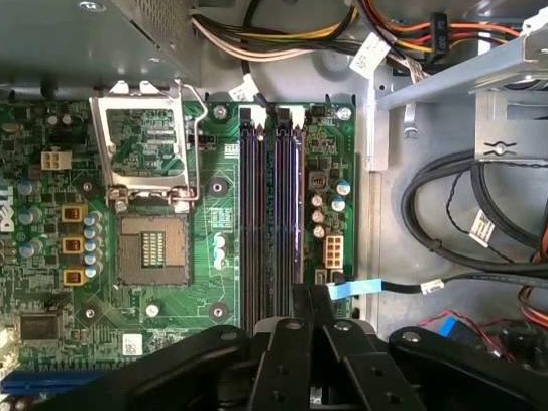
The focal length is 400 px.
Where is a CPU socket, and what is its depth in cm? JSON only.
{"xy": [151, 240], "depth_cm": 23.1}
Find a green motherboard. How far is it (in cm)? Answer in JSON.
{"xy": [19, 230], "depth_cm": 22.8}
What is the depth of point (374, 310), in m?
0.257
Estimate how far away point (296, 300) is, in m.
0.142
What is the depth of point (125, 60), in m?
0.161
